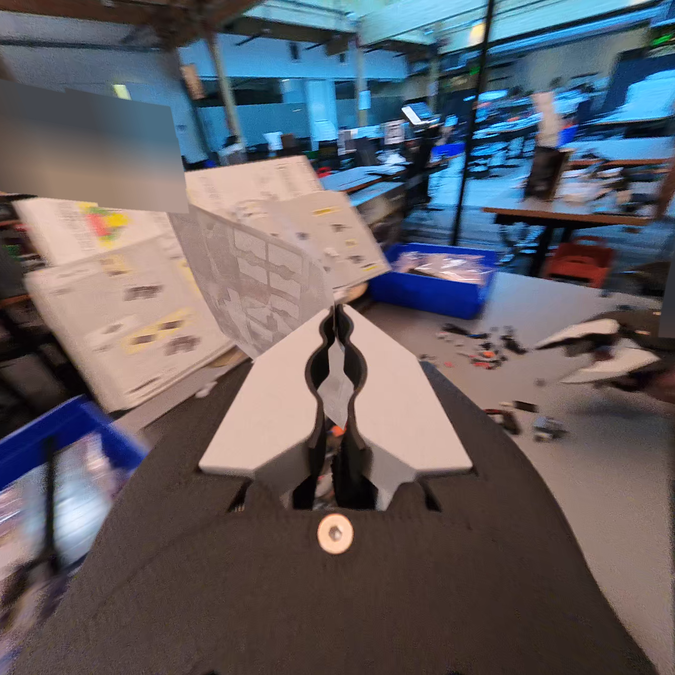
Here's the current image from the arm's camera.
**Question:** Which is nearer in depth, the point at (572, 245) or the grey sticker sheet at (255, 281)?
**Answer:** The grey sticker sheet at (255, 281)

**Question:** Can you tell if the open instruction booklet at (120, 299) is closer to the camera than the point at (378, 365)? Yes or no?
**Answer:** No

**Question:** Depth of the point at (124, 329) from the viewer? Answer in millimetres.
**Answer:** 357 millimetres

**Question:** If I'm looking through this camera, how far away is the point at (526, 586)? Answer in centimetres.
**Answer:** 4.3 centimetres

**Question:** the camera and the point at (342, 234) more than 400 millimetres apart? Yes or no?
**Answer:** Yes

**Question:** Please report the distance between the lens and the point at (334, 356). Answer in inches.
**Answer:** 6.5 inches

